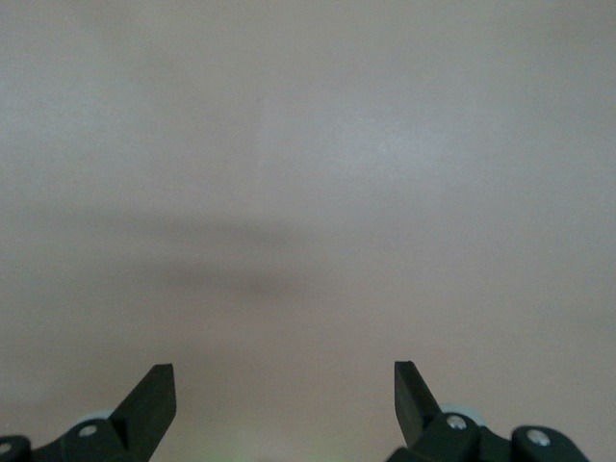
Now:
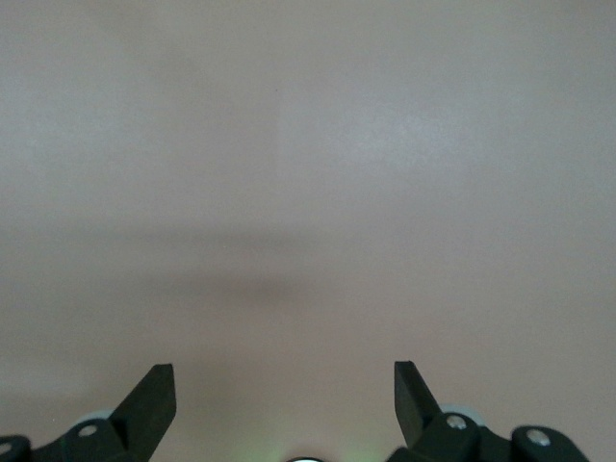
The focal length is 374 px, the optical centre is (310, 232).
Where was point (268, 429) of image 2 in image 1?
[233, 443]
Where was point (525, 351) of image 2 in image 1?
[495, 375]
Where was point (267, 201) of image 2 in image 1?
[243, 211]
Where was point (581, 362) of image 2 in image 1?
[550, 388]
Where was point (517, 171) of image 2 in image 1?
[496, 196]
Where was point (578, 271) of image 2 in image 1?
[552, 299]
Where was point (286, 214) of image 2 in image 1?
[262, 225]
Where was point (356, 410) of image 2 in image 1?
[324, 427]
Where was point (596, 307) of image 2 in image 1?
[567, 335]
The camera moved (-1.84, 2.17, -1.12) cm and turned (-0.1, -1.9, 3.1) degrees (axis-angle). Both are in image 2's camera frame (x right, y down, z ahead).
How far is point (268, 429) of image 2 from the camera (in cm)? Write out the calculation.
Same point in image 1: (233, 443)
Lens distortion: small
Without the rotation = (233, 443) rotated by (0.1, 1.9, -3.1) degrees = (257, 444)
Parallax in y = 444 − 429 = 15 px
Pixels from centre = 444 − 232 = 212 px
Depth = (focal length × move down − pixels from centre × move ahead) ÷ parallax = (374 × 2.17 − 212 × (-1.12)) ÷ 15 = (811.58 − (-237.44)) ÷ 15 = 1049.02 ÷ 15 = 69.9 cm
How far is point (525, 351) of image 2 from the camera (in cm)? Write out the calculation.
Same point in image 1: (495, 375)
Lens distortion: small
Without the rotation = (495, 375) rotated by (0.1, 1.9, -3.1) degrees = (518, 366)
Parallax in y = 366 − 351 = 15 px
Pixels from centre = 366 − 232 = 134 px
Depth = (focal length × move down − pixels from centre × move ahead) ÷ parallax = (374 × 2.17 − 134 × (-1.12)) ÷ 15 = (811.58 − (-150.08)) ÷ 15 = 961.66 ÷ 15 = 64.1 cm
